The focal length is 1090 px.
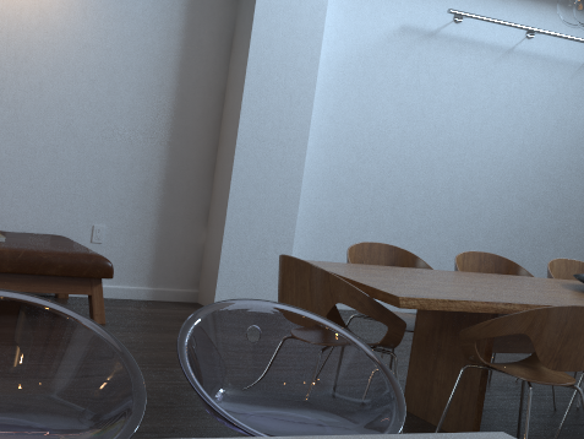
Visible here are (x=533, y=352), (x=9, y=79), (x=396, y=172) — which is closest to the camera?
(x=533, y=352)

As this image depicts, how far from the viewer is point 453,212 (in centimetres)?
941

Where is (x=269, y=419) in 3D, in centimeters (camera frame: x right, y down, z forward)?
(-5, 44, 242)

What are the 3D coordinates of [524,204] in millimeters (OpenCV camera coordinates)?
(2101, -139, 9784)

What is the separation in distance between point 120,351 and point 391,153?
22.8 feet

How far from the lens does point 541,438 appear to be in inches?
225

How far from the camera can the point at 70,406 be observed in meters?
2.20

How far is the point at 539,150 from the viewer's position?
9.78m

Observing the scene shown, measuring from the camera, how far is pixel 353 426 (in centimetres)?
242

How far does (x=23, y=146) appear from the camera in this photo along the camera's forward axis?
297 inches

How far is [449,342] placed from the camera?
5616mm

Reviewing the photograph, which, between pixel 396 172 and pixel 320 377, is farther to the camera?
pixel 396 172

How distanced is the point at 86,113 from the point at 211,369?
552cm

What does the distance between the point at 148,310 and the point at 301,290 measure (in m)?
2.89

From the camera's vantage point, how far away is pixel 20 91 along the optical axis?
24.5 ft

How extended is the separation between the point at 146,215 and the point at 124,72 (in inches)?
41.5

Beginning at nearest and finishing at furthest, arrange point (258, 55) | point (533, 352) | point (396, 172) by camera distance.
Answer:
point (533, 352)
point (258, 55)
point (396, 172)

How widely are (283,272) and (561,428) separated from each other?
5.65 ft

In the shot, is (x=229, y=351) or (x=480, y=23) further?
(x=480, y=23)

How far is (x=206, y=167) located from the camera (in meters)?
8.22

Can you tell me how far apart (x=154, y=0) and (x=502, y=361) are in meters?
3.59

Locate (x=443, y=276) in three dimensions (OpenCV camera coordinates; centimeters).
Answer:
(82, 31, 586)

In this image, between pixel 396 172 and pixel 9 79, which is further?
pixel 396 172
